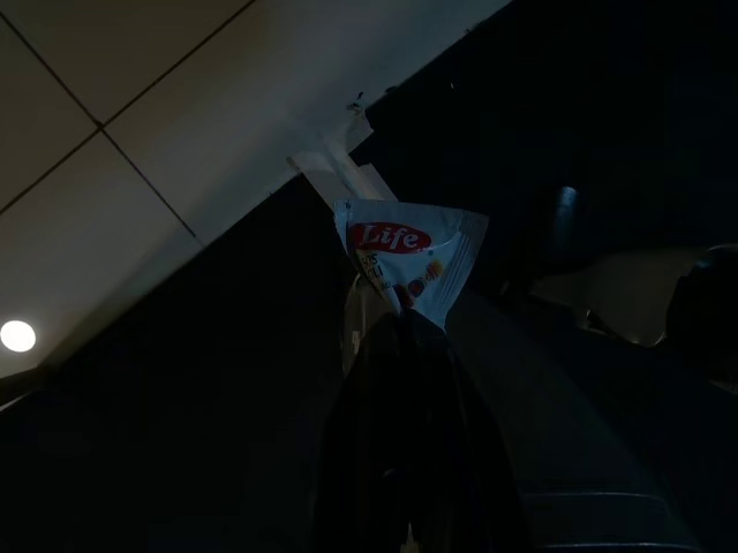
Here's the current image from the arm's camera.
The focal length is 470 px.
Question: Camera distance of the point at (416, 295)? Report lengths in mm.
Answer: 116 mm.

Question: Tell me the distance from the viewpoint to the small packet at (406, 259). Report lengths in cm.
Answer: 11.8 cm.

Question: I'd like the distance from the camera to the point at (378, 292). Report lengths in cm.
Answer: 11.5 cm.

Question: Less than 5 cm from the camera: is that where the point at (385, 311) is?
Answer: No.

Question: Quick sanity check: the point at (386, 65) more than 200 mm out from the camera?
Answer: Yes.

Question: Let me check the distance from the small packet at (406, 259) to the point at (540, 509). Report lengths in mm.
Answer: 63 mm.

